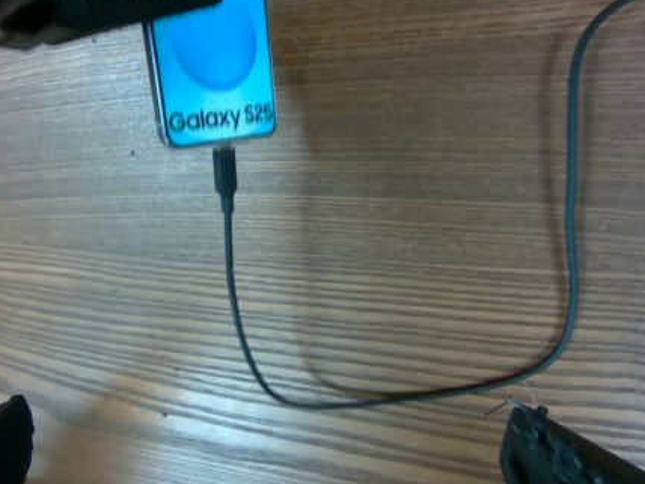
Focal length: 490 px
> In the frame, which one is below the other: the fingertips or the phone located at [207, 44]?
The fingertips.
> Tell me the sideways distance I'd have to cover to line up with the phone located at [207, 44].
Left by 3.0 centimetres.
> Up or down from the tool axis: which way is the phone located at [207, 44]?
Up.
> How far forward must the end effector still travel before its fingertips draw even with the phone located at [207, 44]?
17.8 centimetres.
